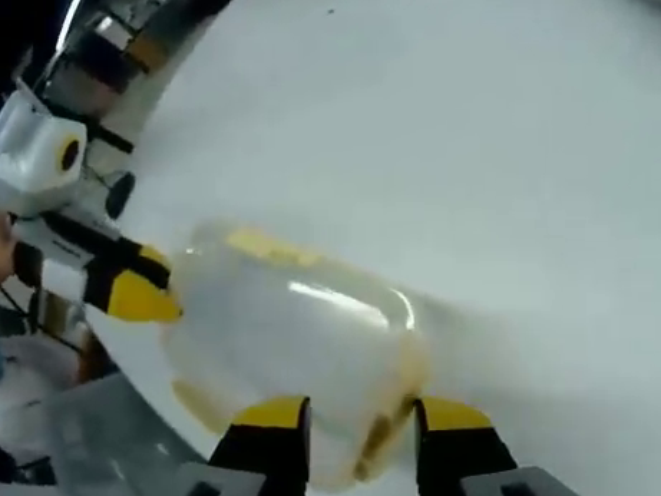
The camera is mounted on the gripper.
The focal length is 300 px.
Please tell me whether the spot at pixel (433, 387) or the spot at pixel (200, 341) is farther from the camera.
the spot at pixel (200, 341)
i need the depth for the spot at pixel (581, 168)
6.0in
Which is farther out, the spot at pixel (277, 174) or the spot at pixel (429, 91)?
the spot at pixel (277, 174)
